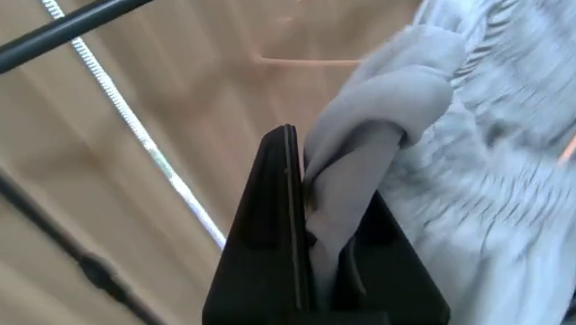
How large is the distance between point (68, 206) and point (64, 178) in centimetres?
5.8

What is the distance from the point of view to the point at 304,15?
0.616 m

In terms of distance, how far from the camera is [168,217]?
720 millimetres

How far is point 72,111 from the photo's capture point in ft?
1.789

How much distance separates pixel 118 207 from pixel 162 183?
9.4 centimetres

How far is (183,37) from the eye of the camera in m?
0.556

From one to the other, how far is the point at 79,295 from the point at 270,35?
0.643 meters

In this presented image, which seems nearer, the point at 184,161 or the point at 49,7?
the point at 49,7

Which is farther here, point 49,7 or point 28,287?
point 28,287

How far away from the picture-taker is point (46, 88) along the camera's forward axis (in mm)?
517

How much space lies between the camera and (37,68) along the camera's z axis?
1.641 ft

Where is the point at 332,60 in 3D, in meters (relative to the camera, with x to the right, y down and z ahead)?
(0.082, -0.192, 0.687)

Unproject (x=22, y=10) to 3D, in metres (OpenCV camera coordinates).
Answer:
(-0.341, -0.195, 0.449)

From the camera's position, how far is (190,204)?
0.726 metres

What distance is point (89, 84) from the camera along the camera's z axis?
533 mm

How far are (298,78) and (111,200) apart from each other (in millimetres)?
412

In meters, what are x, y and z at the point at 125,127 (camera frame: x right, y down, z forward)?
(-0.267, -0.057, 0.588)

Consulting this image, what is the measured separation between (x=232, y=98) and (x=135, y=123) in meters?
0.169

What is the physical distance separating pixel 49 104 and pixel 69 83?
0.047 metres

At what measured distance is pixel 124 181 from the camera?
2.116 ft
